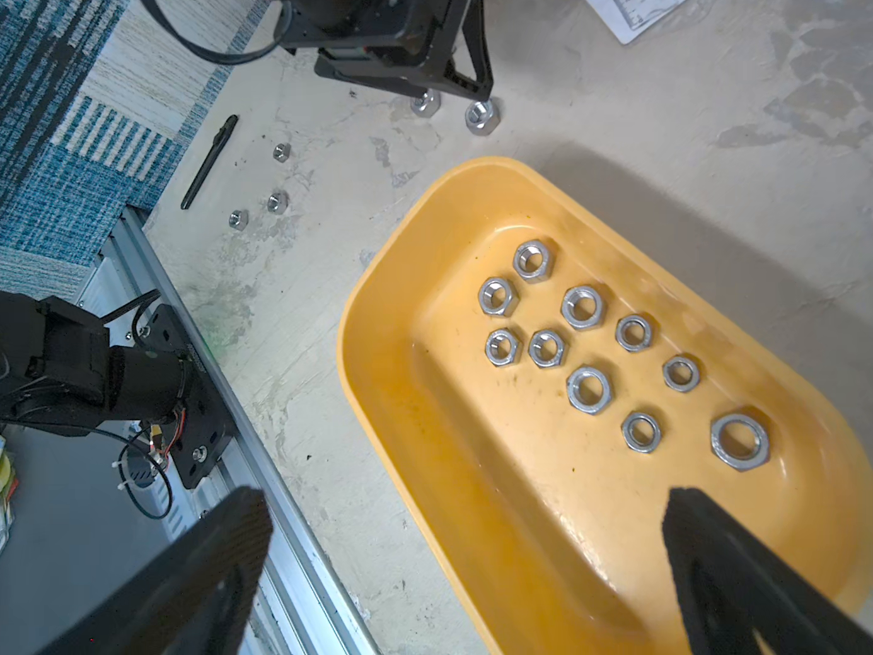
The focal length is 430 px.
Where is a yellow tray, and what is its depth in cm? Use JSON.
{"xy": [533, 499], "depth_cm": 25.1}
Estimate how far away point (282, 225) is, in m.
0.43
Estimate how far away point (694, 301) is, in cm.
17.8
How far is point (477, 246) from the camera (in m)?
0.31
